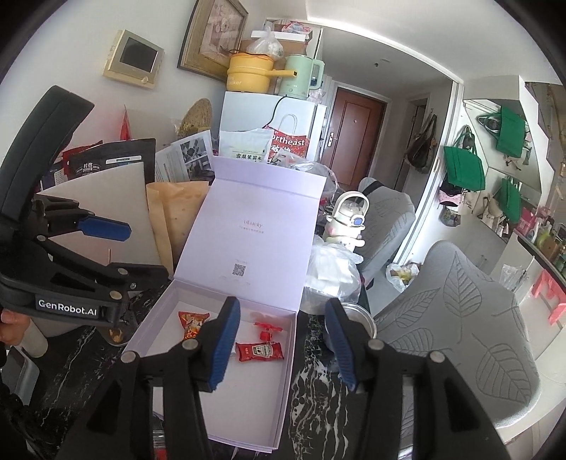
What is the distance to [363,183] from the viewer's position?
2.829 feet

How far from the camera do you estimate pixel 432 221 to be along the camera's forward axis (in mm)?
1684

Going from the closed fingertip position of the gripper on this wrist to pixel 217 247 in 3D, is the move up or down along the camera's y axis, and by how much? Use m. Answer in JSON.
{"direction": "up", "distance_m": 0.032}

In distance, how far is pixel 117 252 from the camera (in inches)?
12.06

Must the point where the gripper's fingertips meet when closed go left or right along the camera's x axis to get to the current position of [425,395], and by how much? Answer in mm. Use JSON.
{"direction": "right", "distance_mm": 52}

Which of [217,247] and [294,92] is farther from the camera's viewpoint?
[294,92]

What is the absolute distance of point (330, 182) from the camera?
0.79 metres

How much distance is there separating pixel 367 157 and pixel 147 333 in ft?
13.67

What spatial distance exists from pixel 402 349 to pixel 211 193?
1.747 feet

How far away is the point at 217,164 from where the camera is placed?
0.40m

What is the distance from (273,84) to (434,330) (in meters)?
1.25

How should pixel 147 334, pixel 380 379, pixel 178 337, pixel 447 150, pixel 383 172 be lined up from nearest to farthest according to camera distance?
pixel 380 379 → pixel 147 334 → pixel 178 337 → pixel 447 150 → pixel 383 172

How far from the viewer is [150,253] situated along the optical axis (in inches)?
14.88

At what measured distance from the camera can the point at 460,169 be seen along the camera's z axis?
1.21 meters

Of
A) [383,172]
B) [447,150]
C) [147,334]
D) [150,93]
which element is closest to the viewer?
[147,334]

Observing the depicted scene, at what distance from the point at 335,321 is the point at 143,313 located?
1.225 feet

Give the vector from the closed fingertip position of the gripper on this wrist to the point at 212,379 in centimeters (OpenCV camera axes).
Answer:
(-2.8, 1.5, -6.0)

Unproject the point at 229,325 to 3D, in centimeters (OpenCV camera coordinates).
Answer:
(-2.6, 4.0, 10.2)

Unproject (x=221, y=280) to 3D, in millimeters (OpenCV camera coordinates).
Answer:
(-102, 59, 353)

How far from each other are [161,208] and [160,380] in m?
0.33

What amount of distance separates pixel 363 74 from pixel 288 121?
2.37m

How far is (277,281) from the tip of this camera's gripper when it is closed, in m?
0.23

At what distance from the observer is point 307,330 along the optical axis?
38.6 centimetres

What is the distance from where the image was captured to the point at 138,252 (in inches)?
13.86

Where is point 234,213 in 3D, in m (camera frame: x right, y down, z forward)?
(-0.089, -0.059, 0.401)

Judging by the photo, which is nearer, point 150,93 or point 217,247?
point 217,247

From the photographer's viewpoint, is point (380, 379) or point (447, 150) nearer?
point (380, 379)
